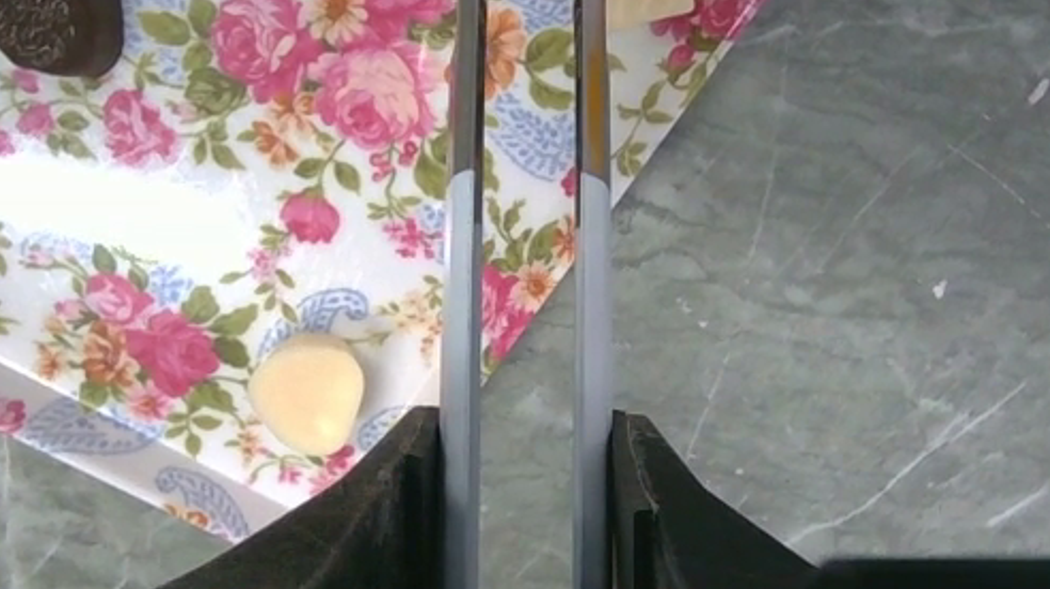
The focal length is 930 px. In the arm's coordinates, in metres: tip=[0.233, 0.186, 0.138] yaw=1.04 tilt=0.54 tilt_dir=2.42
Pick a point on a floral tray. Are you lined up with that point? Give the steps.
Floral tray: pixel (52, 244)
Spot straight below the gripper: (502, 232)
Error right in the image ~ -0.122 m
Error up in the image ~ 0.001 m
Image right, in the arm's axes = (cos(yaw), sin(yaw)) = (cos(1.04), sin(1.04)) = (0.506, 0.862)
Image up, in the arm's axes = (-sin(yaw), cos(yaw)) = (-0.862, 0.506)
Move = error right * image right + error up * image up = -0.122 * (0.506, 0.862) + 0.001 * (-0.862, 0.506) = (-0.063, -0.105) m
New position = tip + move = (0.233, 0.186) + (-0.063, -0.105) = (0.170, 0.081) m
Distance to move = sqrt((-0.063)**2 + (-0.105)**2) = 0.122 m
Lined up (within 0.02 m)? 0.122 >= 0.02, so no
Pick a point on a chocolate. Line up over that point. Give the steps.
Chocolate: pixel (52, 9)
Spot straight below the gripper: (502, 232)
Error right in the image ~ -0.106 m
Error up in the image ~ 0.063 m
Image right, in the arm's axes = (cos(yaw), sin(yaw)) = (cos(1.04), sin(1.04)) = (0.506, 0.862)
Image up, in the arm's axes = (-sin(yaw), cos(yaw)) = (-0.862, 0.506)
Move = error right * image right + error up * image up = -0.106 * (0.506, 0.862) + 0.063 * (-0.862, 0.506) = (-0.108, -0.059) m
New position = tip + move = (0.233, 0.186) + (-0.108, -0.059) = (0.125, 0.127) m
Distance to move = sqrt((-0.108)**2 + (-0.059)**2) = 0.123 m
Lined up to begin with (within 0.02 m)? 0.123 >= 0.02, so no
